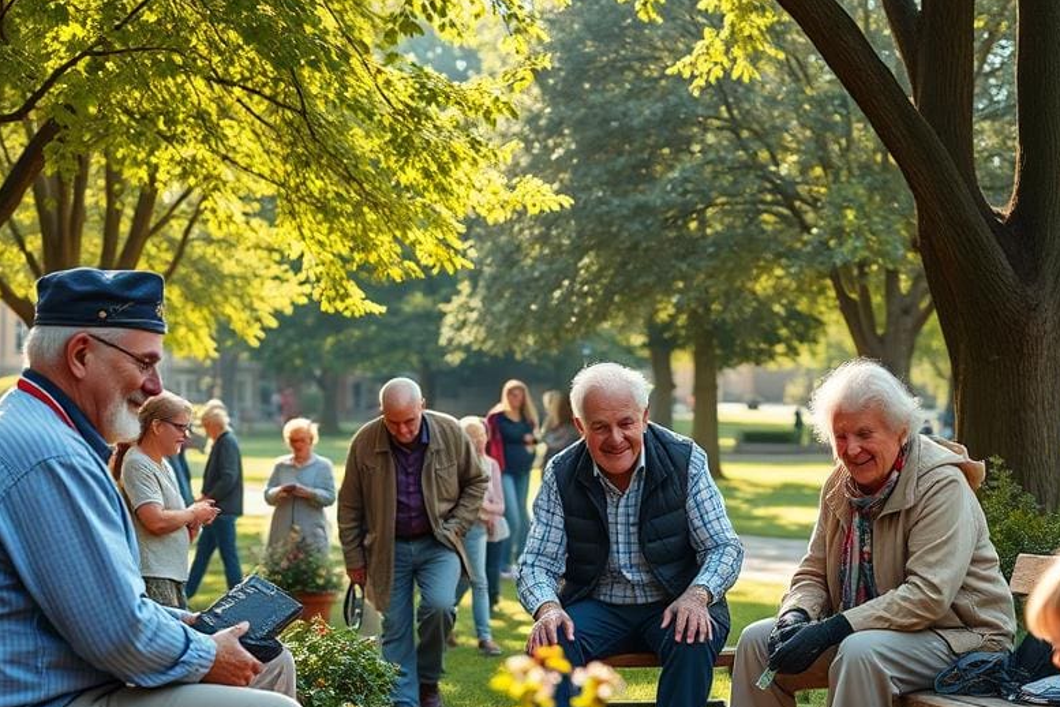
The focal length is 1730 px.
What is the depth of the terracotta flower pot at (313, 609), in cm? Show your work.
Opposite edges: (294, 595), (336, 595)
Actual size: about 34.7 cm
Size in pixels = 336 - 294 = 42 px
Depth = focal length * actual size / size in pixels = 1730 * 34.7 / 42 = 1429.3 cm
